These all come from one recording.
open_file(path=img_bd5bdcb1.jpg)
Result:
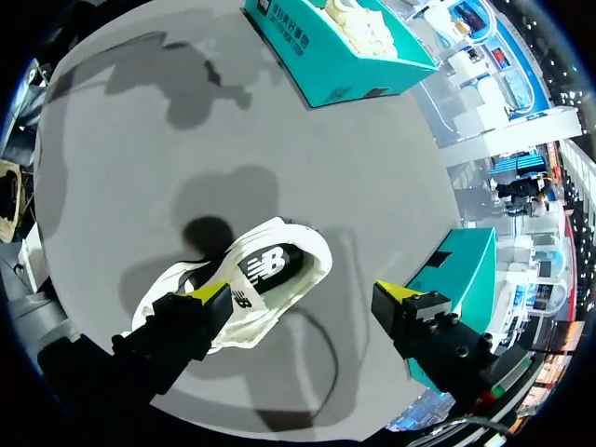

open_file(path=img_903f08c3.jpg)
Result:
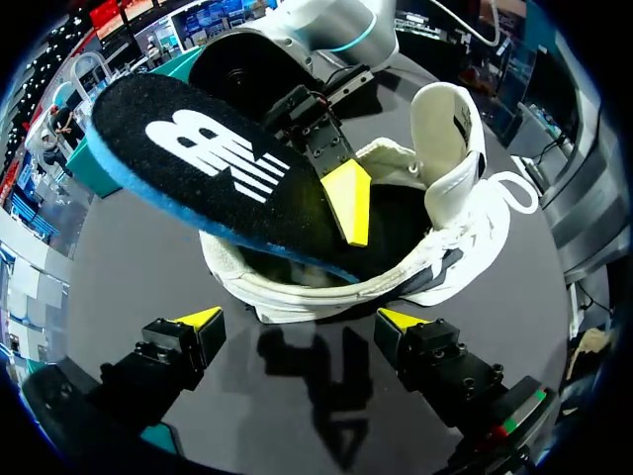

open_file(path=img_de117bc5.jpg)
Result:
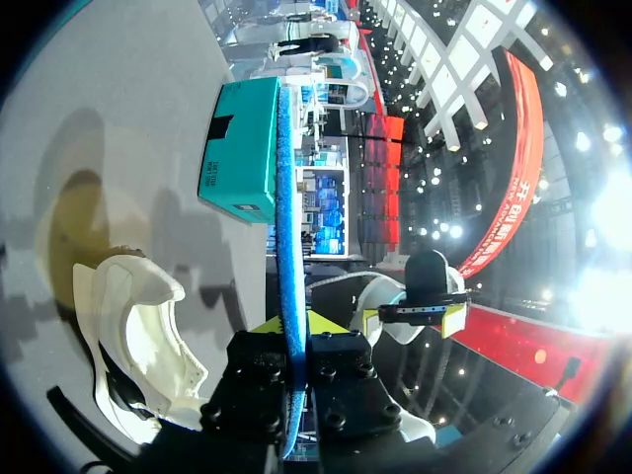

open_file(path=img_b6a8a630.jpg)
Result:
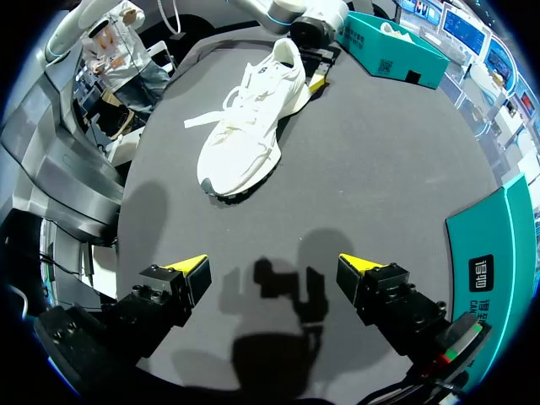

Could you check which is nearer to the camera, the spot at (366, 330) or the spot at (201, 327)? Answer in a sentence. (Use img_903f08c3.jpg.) That would be the spot at (201, 327).
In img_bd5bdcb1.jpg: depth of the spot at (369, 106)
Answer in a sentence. It's roughly 35.6 centimetres from the lens.
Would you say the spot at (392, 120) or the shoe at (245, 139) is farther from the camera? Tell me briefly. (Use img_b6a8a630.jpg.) Looks like the spot at (392, 120).
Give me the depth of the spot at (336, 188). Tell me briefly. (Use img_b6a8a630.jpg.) 24.5 centimetres, roughly.
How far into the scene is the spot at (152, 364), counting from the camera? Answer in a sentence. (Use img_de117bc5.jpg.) Its depth is about 15.7 centimetres.
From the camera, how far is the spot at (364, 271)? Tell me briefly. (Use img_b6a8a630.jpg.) Roughly 7.8 centimetres.
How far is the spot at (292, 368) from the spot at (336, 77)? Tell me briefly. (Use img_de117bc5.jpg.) 665.1 centimetres or so.
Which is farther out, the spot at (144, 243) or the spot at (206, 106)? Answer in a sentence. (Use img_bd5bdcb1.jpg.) My answer is the spot at (206, 106).
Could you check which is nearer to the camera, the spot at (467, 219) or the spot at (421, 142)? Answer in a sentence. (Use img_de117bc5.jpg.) The spot at (467, 219) is closest.
